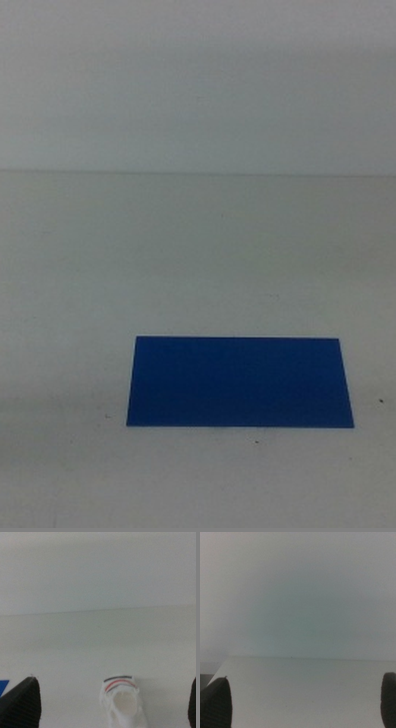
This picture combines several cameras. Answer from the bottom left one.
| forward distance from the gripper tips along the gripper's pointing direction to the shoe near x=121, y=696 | 0.157 meters |
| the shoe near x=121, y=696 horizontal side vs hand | Right |
